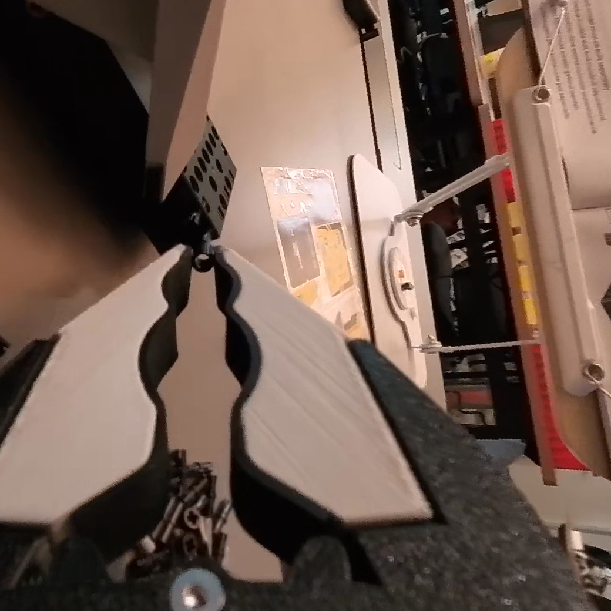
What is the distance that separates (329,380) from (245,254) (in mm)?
166

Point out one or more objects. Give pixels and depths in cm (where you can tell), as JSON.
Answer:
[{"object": "block", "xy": [205, 185], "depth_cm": 16.3}, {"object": "pin", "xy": [204, 259]}]

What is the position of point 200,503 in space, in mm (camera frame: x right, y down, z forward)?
(-42, 76, 179)

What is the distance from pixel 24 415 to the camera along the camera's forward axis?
0.234 feet

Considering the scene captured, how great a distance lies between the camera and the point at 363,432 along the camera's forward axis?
0.264 feet

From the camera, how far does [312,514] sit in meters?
0.068

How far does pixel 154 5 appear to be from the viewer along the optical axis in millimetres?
111

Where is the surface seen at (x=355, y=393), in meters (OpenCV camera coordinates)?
(0.008, 0.015, 0.088)

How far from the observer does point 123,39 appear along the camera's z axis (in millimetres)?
114

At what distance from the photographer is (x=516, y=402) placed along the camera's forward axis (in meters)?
1.762

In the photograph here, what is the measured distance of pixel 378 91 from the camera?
1.872 feet

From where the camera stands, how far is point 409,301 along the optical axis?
504 mm
